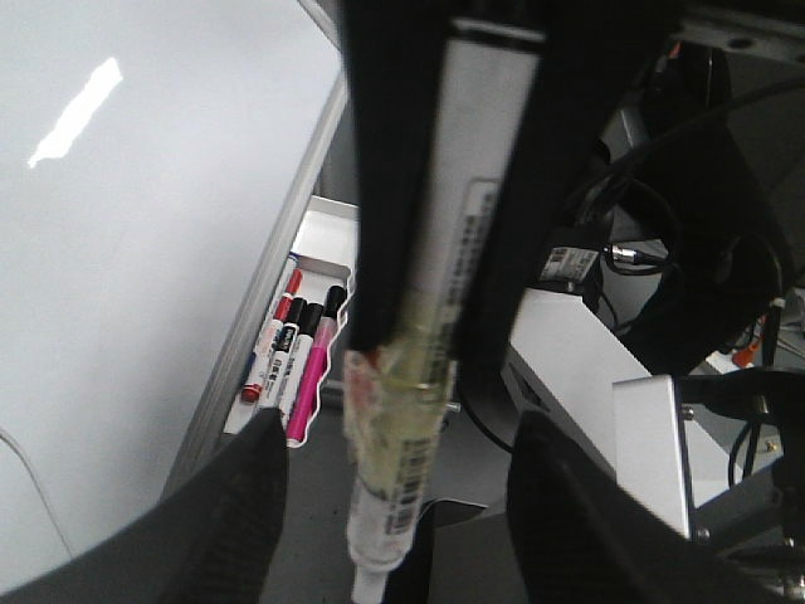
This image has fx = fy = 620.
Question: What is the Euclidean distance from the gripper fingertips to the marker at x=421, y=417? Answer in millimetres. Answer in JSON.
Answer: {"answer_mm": 11}

